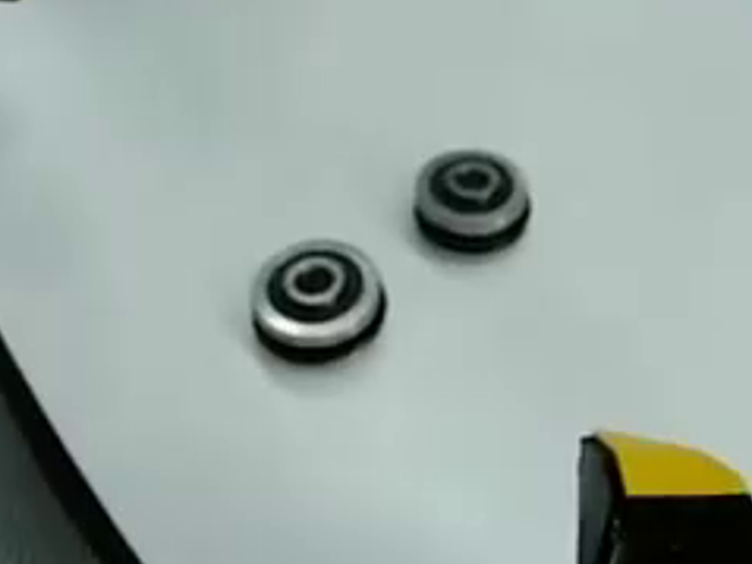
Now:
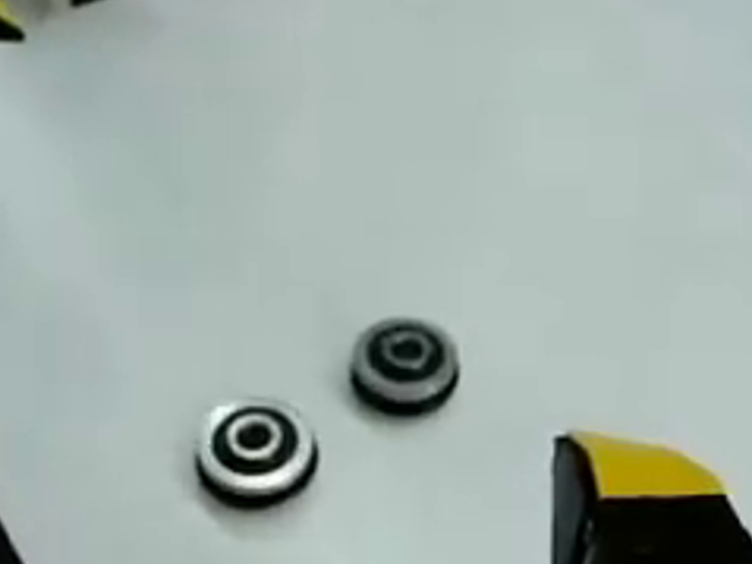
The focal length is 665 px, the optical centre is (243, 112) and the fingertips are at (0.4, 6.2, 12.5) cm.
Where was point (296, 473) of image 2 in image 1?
[363, 319]
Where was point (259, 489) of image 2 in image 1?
[323, 339]
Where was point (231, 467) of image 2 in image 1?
[291, 316]
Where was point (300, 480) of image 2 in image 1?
[367, 326]
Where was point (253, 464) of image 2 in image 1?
[315, 311]
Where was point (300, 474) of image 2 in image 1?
[367, 319]
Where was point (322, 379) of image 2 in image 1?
[383, 217]
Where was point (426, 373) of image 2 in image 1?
[494, 205]
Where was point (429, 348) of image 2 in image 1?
[496, 178]
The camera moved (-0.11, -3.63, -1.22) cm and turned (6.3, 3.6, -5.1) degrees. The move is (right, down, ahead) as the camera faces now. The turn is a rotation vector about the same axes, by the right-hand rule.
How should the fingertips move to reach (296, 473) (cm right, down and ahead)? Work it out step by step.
In image 1: (363, 319)
Lens distortion: too large to triangulate
Depth ≈ 20.5 cm
Right of the camera ≈ 1.8 cm
Down from the camera ≈ 12.5 cm
Offset = (right, down, depth) − fingertips = (1.8, 12.5, 20.5) − (0.4, 6.2, 12.5) = (1.4, 6.3, 8.0) cm
If I closed now, would that point be between the fingertips? no
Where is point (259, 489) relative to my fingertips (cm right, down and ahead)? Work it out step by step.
In image 1: (323, 339)
Lens distortion: too large to triangulate
Depth ≈ 20.0 cm
Right of the camera ≈ 0.5 cm
Down from the camera ≈ 12.8 cm
Offset = (right, down, depth) − fingertips = (0.5, 12.8, 20.0) − (0.4, 6.2, 12.5) = (0.1, 6.6, 7.5) cm
If I closed now, would that point be between the fingertips? no
